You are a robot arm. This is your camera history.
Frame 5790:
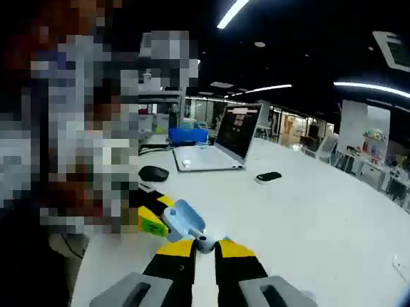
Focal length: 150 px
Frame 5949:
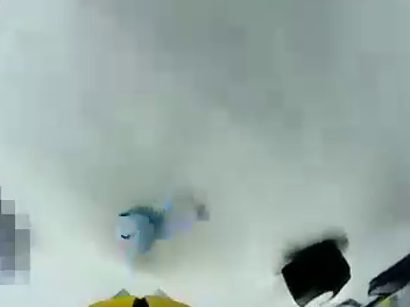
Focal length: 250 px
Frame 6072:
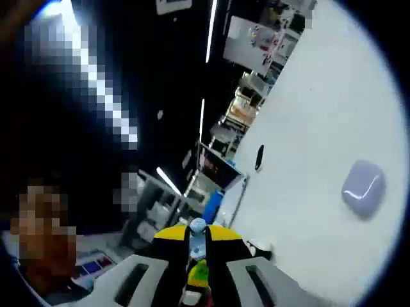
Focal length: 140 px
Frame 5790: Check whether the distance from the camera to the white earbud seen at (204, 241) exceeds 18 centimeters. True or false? False.
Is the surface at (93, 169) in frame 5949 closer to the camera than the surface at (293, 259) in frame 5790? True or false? True.
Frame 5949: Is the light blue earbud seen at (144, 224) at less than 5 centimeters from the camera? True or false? False.
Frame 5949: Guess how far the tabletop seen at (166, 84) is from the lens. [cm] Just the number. 6.5
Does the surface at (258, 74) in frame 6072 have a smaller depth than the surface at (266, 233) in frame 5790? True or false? False.
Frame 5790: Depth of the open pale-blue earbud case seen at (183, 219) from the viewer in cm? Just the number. 17.1
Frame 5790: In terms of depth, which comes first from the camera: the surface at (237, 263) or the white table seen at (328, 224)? surface at (237, 263)
